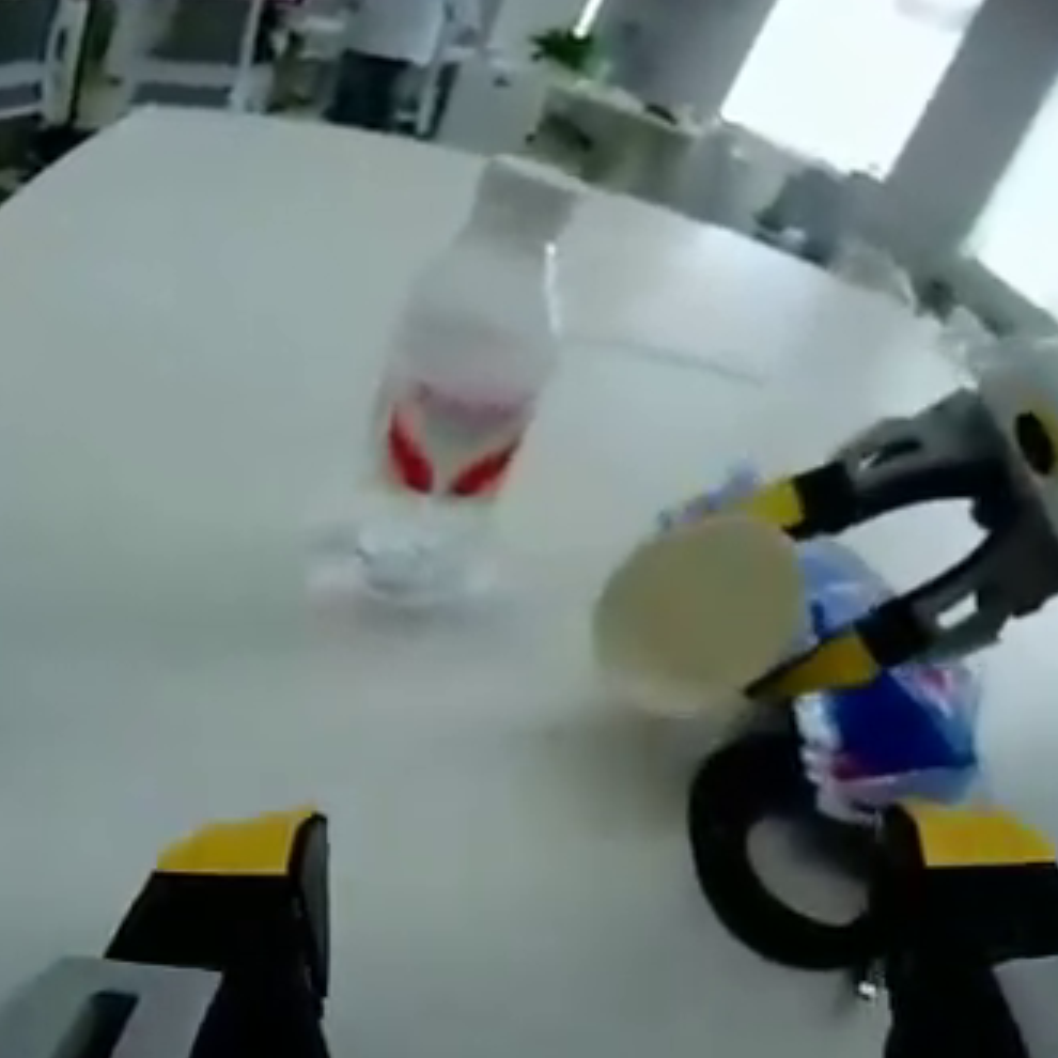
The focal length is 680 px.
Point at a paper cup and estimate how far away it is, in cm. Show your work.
Pixel: (697, 613)
Opposite edges: (617, 691), (783, 535)
Apparent size = √((783 - 617)² + (691 - 535)²) = 228 px
Actual size ≈ 7.6 cm
Distance = focal length × actual size / apparent size = 680 × 7.6 / 228 = 22.7 cm
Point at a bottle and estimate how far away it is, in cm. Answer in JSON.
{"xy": [476, 335], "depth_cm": 20.0}
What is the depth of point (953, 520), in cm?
57.0
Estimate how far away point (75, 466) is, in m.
0.253
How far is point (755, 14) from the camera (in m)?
3.483
